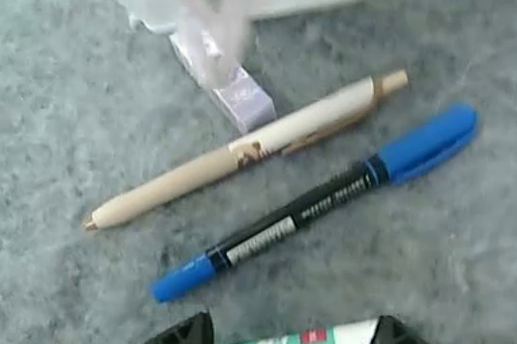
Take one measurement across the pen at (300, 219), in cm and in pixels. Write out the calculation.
True span ≈ 13.9 cm
Edge pixels: (160, 302), (476, 117)
Span in pixels = √((476 - 160)² + (302 - 117)²) = 366 px
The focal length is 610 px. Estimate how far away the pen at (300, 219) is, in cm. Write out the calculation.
Distance = focal length × true span / span in pixels = 610 × 13.9 / 366 = 23.2 cm
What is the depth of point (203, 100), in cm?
27.4
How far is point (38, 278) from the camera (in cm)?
25.4
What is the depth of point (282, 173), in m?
0.250
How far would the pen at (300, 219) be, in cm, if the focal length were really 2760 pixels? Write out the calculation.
Distance = focal length × true span / span in pixels = 2760 × 13.9 / 366 = 104.8 cm
